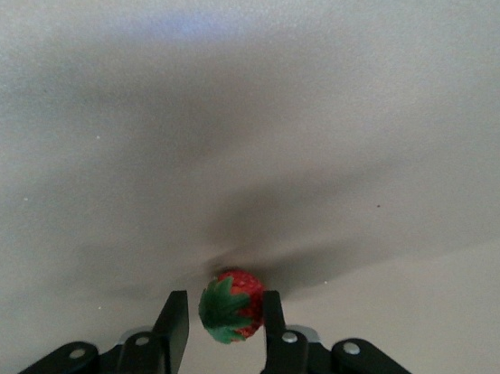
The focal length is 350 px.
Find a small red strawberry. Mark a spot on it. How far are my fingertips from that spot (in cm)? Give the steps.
Where the fingertips would meet: pixel (224, 307), depth ≈ 16.4 cm
Small red strawberry: pixel (231, 300), depth ≈ 15.5 cm
Forward = object depth − fingertip depth = 15.5 − 16.4 = -0.9 cm
Right of the fingertips ≈ 0.4 cm
Down from the fingertips ≈ -0.7 cm
Total distance = √(forward² + right² + down²) = √((-0.9)² + 0.4² + (-0.7)²) = 1.2 cm
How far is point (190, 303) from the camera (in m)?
0.177
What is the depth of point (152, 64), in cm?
12.5
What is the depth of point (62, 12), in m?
0.116
